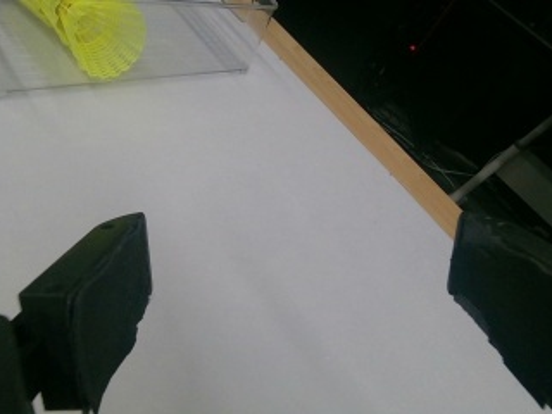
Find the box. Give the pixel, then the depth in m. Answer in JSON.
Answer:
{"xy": [187, 43], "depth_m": 0.329}

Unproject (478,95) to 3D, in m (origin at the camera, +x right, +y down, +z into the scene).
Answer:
(0.836, -0.460, 1.561)

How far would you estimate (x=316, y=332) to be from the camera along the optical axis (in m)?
0.256

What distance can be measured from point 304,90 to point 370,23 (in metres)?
1.172

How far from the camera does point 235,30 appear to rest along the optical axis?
1.145 feet

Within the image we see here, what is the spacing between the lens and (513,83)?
4.802ft

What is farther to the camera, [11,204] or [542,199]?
[542,199]

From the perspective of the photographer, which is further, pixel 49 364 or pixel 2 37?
pixel 2 37

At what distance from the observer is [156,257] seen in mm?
240

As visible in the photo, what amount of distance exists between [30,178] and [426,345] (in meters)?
0.306

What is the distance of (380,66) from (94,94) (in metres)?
1.617

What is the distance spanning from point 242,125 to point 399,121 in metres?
1.749

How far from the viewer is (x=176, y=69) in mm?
350

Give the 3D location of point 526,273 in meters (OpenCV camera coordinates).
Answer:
(0.048, 0.013, 0.072)

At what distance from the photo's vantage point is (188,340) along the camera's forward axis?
0.217 metres

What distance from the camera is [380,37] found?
145.3cm

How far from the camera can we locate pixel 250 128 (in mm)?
361

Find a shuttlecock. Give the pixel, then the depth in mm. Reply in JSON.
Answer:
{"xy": [95, 30], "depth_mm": 265}

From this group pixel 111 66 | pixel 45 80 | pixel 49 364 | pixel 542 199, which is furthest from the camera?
pixel 542 199
